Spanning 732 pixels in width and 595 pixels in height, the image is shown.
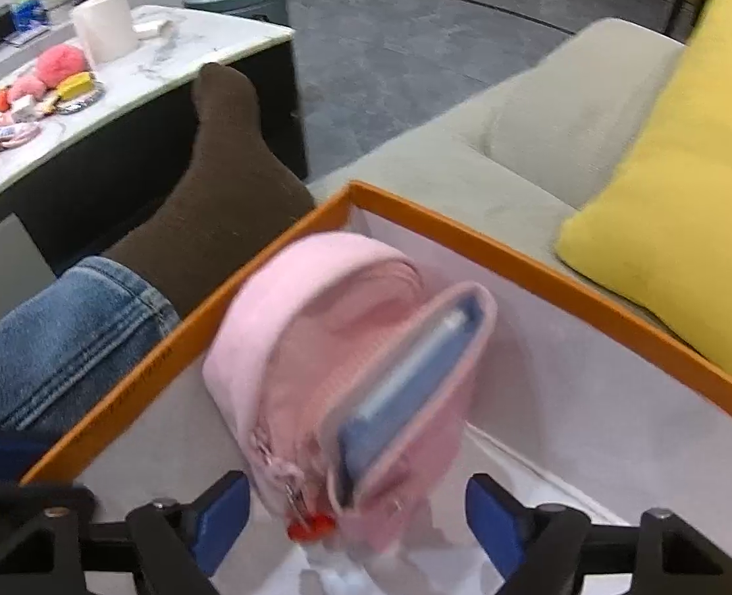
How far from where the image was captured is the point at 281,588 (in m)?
0.182

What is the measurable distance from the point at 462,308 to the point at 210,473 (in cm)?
10.8

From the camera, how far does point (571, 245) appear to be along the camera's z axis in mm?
297

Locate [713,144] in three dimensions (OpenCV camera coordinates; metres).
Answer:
(0.206, -0.099, 0.231)

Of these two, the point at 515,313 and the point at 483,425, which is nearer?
the point at 515,313

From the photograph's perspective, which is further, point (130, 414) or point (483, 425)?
point (483, 425)

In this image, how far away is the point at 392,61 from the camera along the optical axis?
147.2 cm

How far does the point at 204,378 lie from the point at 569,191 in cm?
34.7

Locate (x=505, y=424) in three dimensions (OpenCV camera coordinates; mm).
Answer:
(61, 54, 202)

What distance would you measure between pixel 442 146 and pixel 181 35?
533mm

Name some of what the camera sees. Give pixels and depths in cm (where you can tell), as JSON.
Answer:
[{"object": "marble table", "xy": [210, 33], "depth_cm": 67.9}, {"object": "pink pouch", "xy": [303, 342], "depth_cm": 13.5}, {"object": "red zipper charm", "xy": [311, 525]}]

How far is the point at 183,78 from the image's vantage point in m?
0.575

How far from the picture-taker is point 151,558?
2.59 inches

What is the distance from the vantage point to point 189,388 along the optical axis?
0.485 ft

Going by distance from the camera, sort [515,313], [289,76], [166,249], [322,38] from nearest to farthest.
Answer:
[515,313] < [166,249] < [289,76] < [322,38]

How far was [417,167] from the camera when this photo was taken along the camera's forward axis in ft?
1.377

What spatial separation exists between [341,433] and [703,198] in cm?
24.2

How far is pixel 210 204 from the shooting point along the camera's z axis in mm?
334
